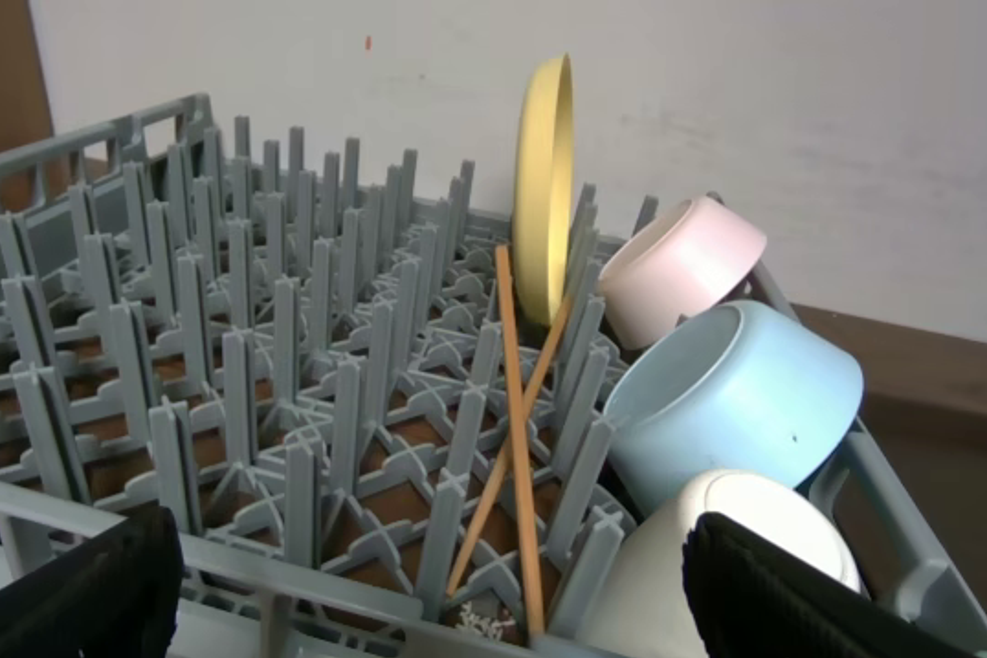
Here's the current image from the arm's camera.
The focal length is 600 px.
**Question:** Lateral shift needed to align the end effector with the plate at column 542, row 184? (in centimeters) Number only. Use signs: + is right.
**Answer:** 5.9

**Question:** Given the gripper's current pointing direction, how far ahead of the fingertips is the plate at column 542, row 184? (in centimeters) Number only.
**Answer:** 26.4

